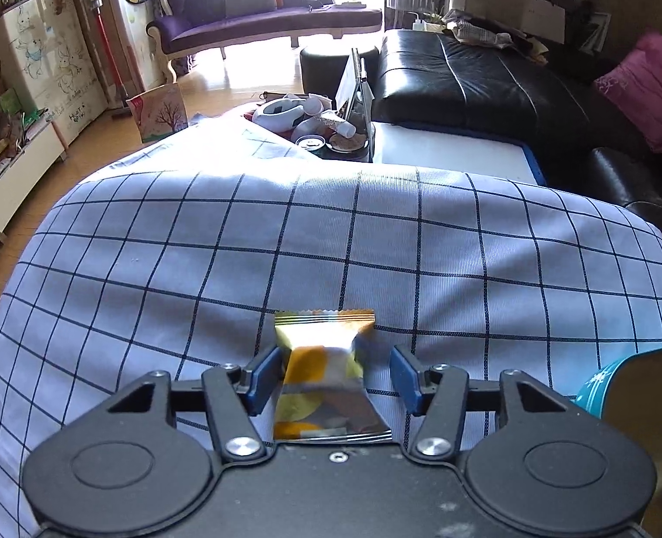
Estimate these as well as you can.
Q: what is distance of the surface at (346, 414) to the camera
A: 0.13 m
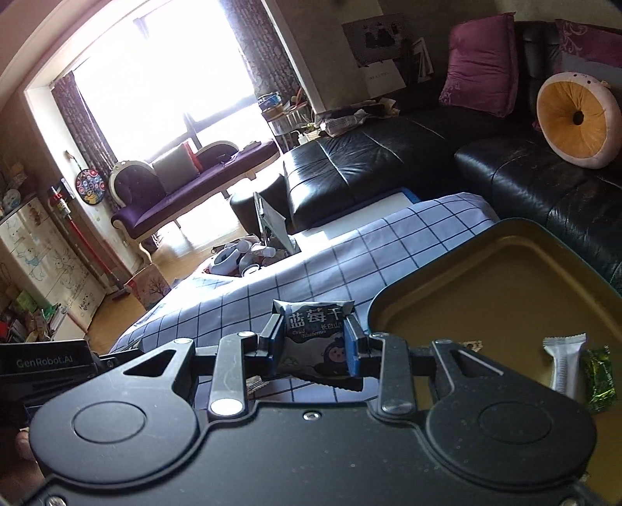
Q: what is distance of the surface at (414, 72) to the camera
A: 1.76 m
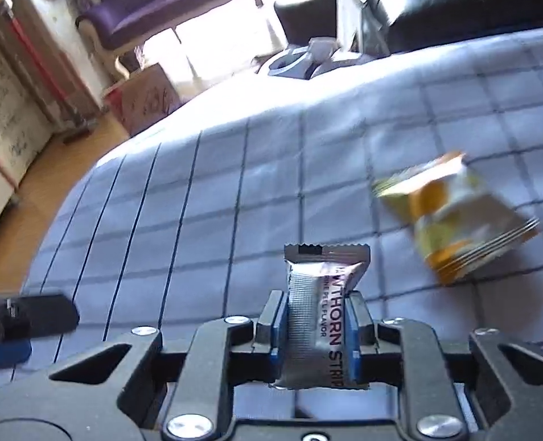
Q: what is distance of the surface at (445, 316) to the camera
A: 0.17 m
